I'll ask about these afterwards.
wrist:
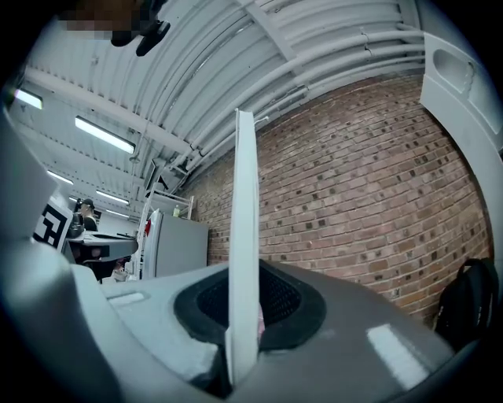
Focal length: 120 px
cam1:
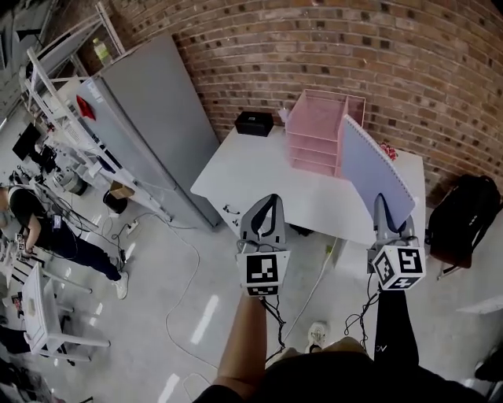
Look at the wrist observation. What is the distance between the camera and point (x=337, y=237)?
562mm.

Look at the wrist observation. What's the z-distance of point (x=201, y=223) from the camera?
1181mm.

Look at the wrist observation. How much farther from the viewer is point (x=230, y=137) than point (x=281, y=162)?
399mm.

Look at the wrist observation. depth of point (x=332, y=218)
611mm.

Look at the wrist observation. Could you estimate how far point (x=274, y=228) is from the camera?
831mm.

